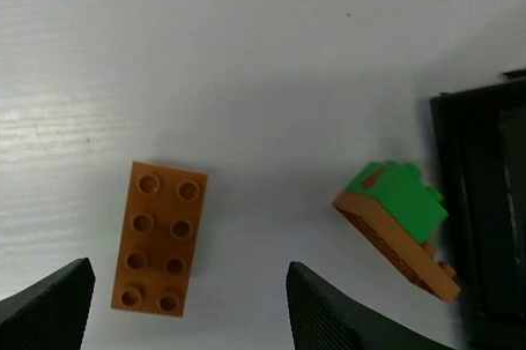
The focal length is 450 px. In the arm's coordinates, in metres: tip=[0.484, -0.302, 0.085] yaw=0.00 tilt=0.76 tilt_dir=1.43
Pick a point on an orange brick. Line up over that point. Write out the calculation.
Orange brick: at (161, 237)
Going straight down, the gripper lands at: (179, 243)
Offset right in the image ≈ -0.008 m
Offset up in the image ≈ 0.003 m
Image right, in the arm's axes = (cos(yaw), sin(yaw)) = (cos(0.00), sin(0.00)) = (1.000, 0.000)
Image up, in the arm's axes = (-sin(yaw), cos(yaw)) = (0.000, 1.000)
Move = offset right × image right + offset up × image up = -0.008 × (1.000, 0.000) + 0.003 × (0.000, 1.000) = (-0.008, 0.003) m
Goal = tip + move = (0.484, -0.302) + (-0.008, 0.003) = (0.476, -0.299) m
Length of the move = √((-0.008)² + 0.003²) = 0.009 m
Lined up to begin with (within 0.02 m)? 0.009 < 0.02, so yes
